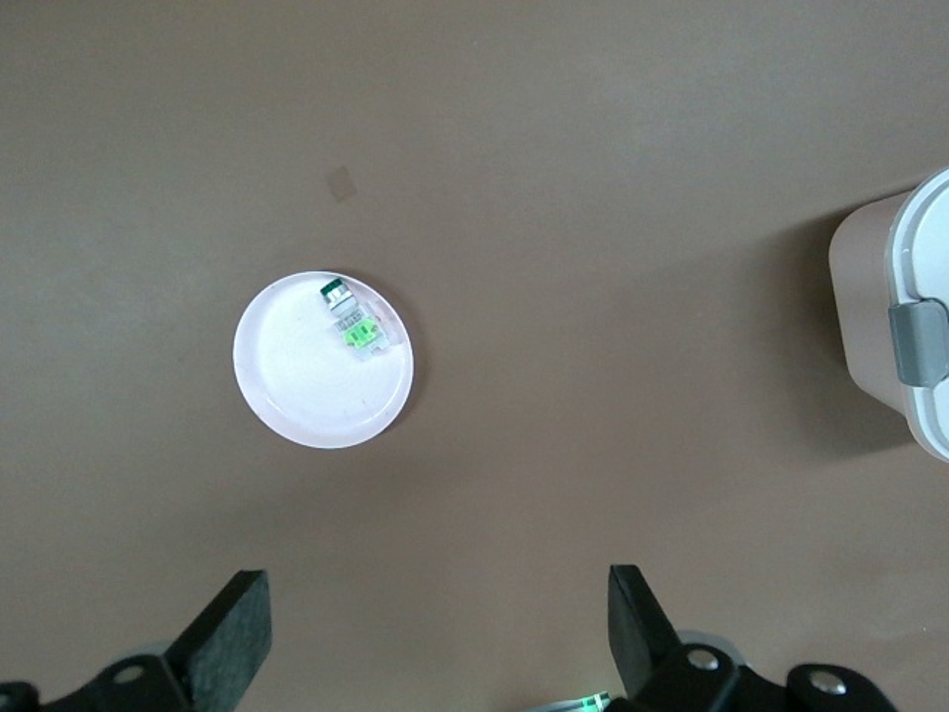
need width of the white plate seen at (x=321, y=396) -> 18.6 cm
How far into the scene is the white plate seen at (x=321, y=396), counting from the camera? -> 61.0 cm
